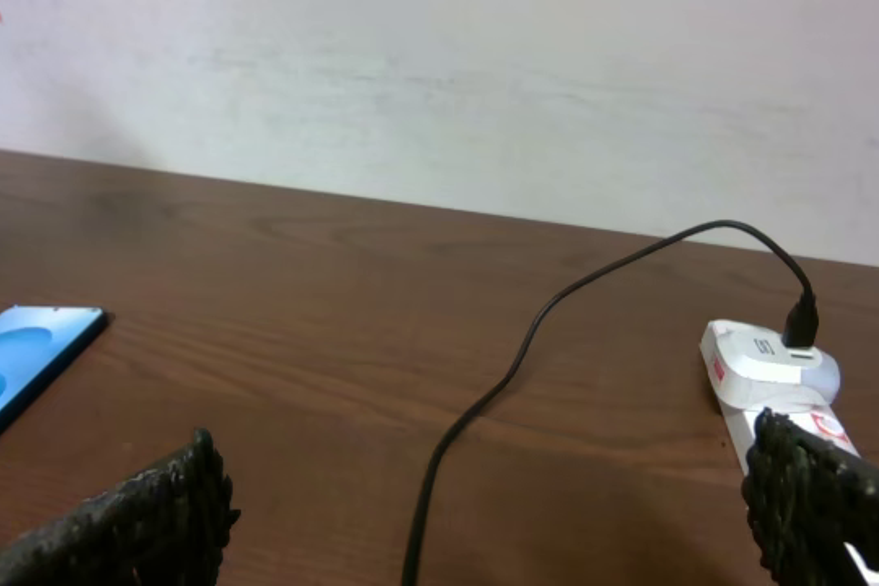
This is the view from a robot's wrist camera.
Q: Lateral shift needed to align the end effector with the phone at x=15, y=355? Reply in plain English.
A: Seen from the wrist camera, the phone at x=15, y=355 is offset from the fingertips by 30.8cm to the left.
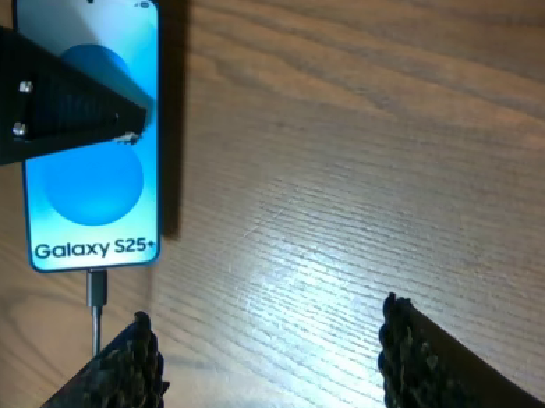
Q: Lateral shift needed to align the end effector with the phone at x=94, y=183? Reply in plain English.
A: Seen from the wrist camera, the phone at x=94, y=183 is offset from the fingertips by 9.1cm to the left.
